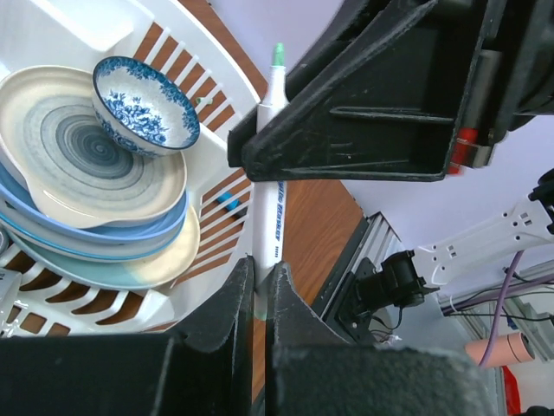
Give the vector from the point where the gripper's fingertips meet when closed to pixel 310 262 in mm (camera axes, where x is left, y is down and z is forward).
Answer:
(-58, 68, 460)

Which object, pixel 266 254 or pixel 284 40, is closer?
pixel 266 254

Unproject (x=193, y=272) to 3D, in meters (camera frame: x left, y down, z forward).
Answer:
(0.099, 0.068, 0.375)

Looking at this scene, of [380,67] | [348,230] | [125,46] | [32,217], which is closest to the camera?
[380,67]

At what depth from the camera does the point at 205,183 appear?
45.6cm

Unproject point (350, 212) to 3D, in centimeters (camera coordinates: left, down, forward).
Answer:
(-15.9, 0.5, 79.7)

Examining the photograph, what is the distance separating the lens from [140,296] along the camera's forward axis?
1.162 feet

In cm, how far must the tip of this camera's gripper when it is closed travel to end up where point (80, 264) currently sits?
21.0

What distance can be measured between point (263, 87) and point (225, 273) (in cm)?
60.5

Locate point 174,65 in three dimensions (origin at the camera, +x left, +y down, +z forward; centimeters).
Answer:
(14.3, -19.2, 44.4)

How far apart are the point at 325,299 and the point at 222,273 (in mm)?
331

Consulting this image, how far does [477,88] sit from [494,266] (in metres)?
0.815

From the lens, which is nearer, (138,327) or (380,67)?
(380,67)

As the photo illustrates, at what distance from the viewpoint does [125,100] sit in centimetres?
38.2

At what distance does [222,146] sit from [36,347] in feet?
1.334

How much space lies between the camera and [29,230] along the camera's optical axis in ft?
0.832

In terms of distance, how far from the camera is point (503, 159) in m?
0.714

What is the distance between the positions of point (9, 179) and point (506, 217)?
1.812 feet

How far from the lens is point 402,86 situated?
0.125 m

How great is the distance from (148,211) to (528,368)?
2.921m

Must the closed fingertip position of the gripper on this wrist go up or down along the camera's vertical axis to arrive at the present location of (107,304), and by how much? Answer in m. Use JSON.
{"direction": "down", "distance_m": 0.067}

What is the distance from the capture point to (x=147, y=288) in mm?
325

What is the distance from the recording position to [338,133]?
12.3 cm

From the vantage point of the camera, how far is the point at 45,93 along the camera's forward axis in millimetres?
329

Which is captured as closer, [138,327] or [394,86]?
[394,86]

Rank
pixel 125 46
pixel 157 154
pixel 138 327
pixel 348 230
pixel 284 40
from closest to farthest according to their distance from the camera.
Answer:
pixel 138 327
pixel 157 154
pixel 125 46
pixel 348 230
pixel 284 40

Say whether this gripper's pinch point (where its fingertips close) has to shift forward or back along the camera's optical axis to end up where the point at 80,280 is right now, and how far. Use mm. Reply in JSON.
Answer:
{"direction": "forward", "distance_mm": 130}
